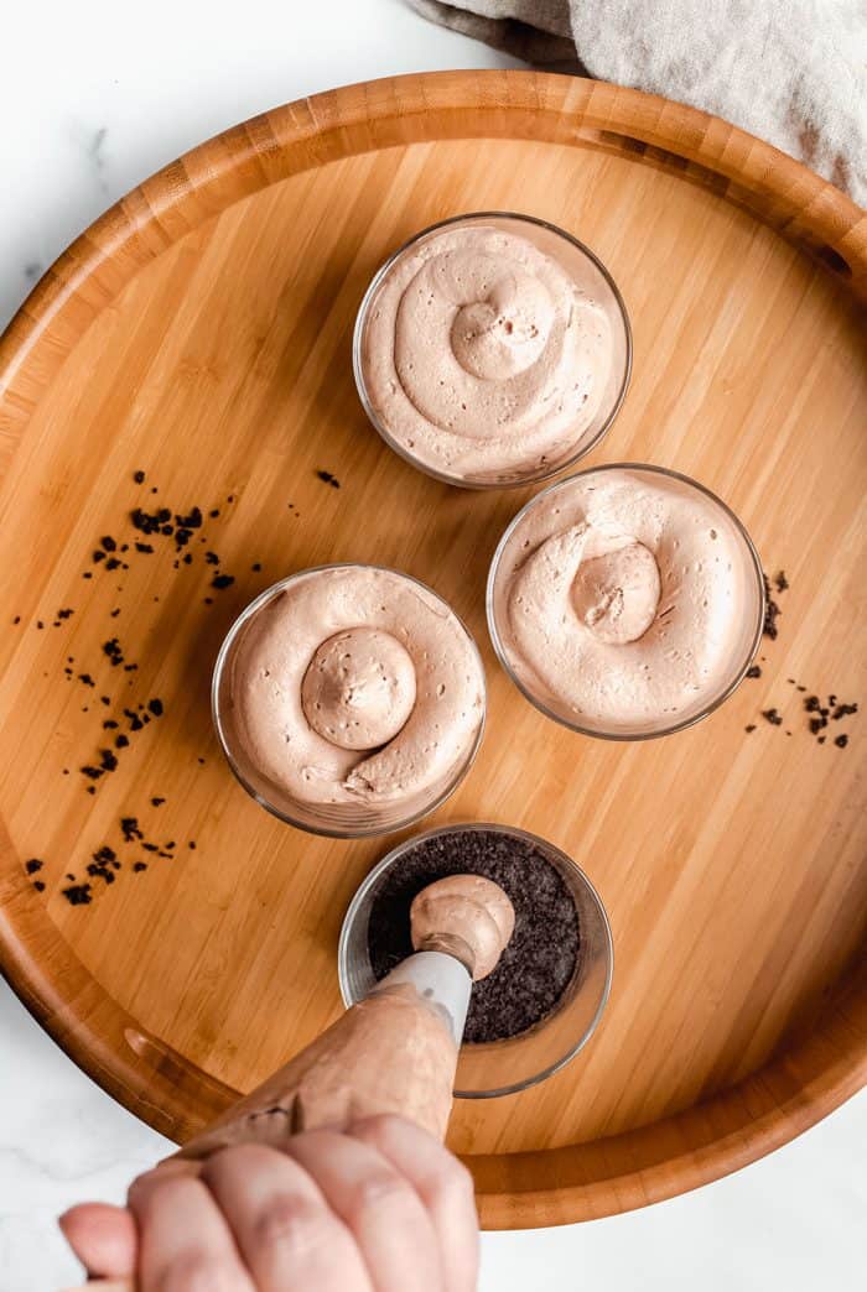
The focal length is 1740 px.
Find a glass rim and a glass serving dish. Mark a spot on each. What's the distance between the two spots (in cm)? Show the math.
Glass rim: pixel (375, 288), depth ≈ 50.0 cm
Glass serving dish: pixel (545, 1033), depth ≈ 51.2 cm
Offset across the image ≈ 22.3 cm
Depth offset = 51.2 - 50.0 = 1.2 cm
Total distance = sqrt(offset across the image^2 + depth offset^2) = sqrt(22.3^2 + 1.2^2) = 22.3 cm
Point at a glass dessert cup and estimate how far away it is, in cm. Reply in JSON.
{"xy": [740, 641], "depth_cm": 50.0}
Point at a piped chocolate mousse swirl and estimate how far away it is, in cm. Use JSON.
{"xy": [626, 599], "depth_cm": 48.8}
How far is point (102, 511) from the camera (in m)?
0.525
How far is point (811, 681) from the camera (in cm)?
52.3
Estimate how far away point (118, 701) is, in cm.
52.5
